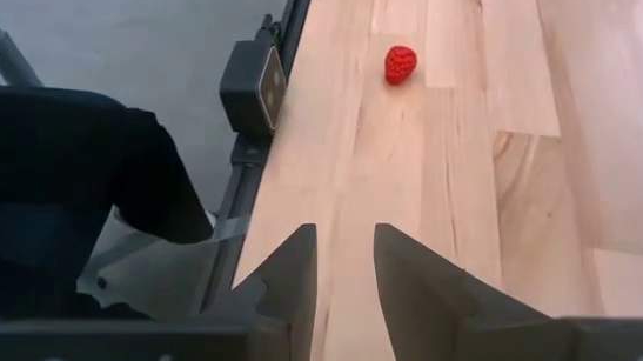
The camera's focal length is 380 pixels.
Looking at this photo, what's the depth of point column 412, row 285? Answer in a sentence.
By my estimate, point column 412, row 285 is 3.1 inches from the camera.
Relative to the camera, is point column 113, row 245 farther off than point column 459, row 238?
yes
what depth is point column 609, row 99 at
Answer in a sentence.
In camera coordinates, point column 609, row 99 has a depth of 10.7 inches.
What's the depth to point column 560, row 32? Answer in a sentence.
From the viewpoint of this photo, point column 560, row 32 is 12.1 inches away.
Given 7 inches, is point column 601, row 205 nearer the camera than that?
no
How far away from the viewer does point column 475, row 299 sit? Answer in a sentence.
The camera sees point column 475, row 299 at a depth of 2.6 inches.
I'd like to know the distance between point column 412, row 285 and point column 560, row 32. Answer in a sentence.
distance from point column 412, row 285 to point column 560, row 32 is roughly 12.7 inches
